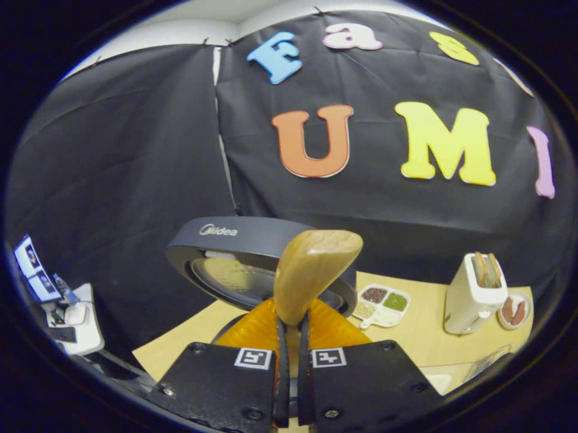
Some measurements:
Estimate how far from the lens the surface at (197, 320) is. Use a full sentence.
Answer: The surface at (197, 320) has a depth from the camera of 48.9 centimetres.
How much distance separates the camera from the surface at (149, 165)? Use a full sentence.
Answer: From the lens, the surface at (149, 165) is about 69.2 centimetres away.
What is the distance between the surface at (283, 121) and the surface at (424, 290), measured point to point? Use a full sentence.
Answer: From the surface at (283, 121) to the surface at (424, 290) it is 86.1 centimetres.
What is the depth value of the surface at (244, 201)? Use a full sentence.
Answer: The depth at the surface at (244, 201) is 90.1 centimetres.
From the camera, how far is the surface at (425, 211)? Use a full sentence.
Answer: From where the picture was taken, the surface at (425, 211) is about 53.9 centimetres away.
closer one? the surface at (269, 338) / the surface at (283, 121)
Use a full sentence.
Answer: Checking the surface at (269, 338) against the surface at (283, 121), the one with less depth is the surface at (269, 338).
Work out how far the surface at (424, 290) is from the camera's viewpoint. Use a full sentence.
Answer: The range from the camera to the surface at (424, 290) is 47.8 centimetres.
